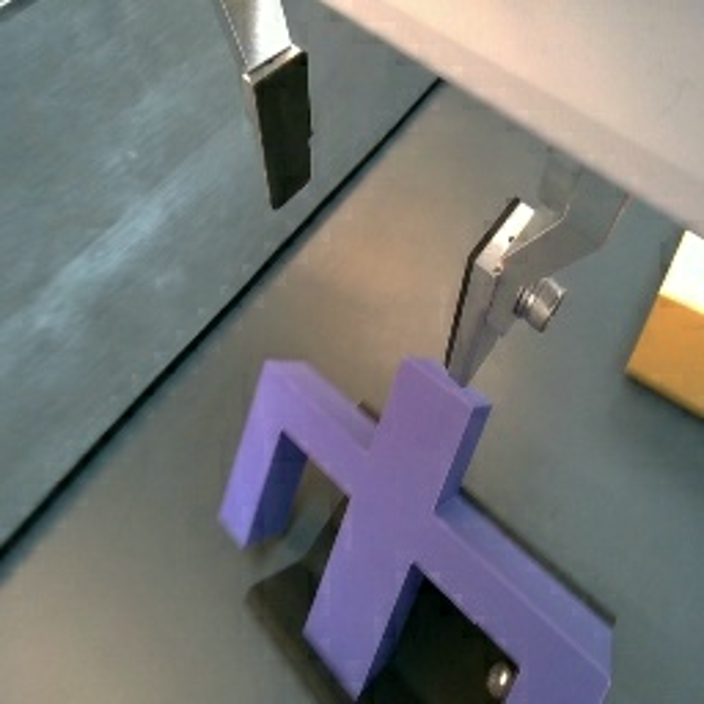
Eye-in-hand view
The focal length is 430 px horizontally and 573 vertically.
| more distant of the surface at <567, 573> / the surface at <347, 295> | The surface at <347, 295>. |
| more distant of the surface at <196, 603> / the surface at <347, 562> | The surface at <196, 603>. |
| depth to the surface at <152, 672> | 21.5 cm. |
